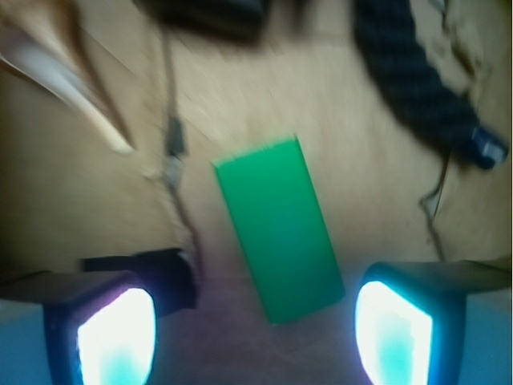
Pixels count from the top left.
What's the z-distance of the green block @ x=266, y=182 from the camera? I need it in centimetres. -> approximately 8.6 cm
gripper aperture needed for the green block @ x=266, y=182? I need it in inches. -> approximately 1.1 in
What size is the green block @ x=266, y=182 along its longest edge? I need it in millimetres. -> approximately 59 mm
